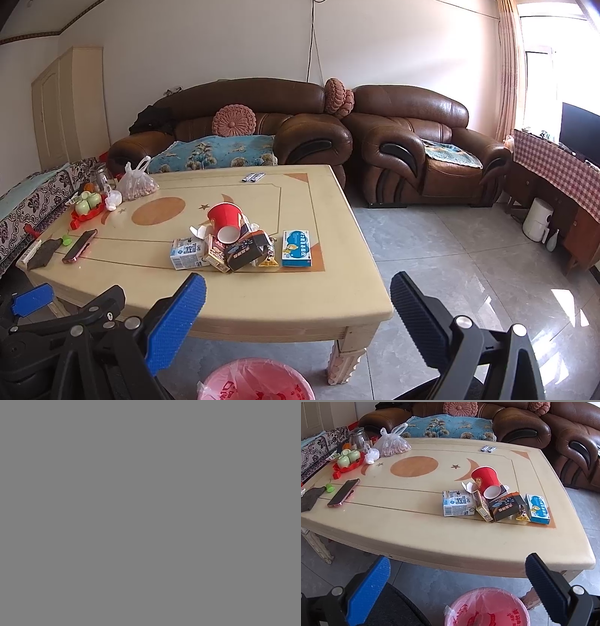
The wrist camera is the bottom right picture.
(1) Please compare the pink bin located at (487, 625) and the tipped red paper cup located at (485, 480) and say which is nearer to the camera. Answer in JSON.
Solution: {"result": "tipped red paper cup"}
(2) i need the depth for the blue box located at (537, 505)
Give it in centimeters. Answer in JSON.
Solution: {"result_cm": 46.2}
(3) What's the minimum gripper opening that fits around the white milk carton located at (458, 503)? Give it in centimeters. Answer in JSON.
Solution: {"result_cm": 8.3}
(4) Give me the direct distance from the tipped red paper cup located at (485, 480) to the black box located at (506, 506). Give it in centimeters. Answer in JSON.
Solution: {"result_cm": 9.2}
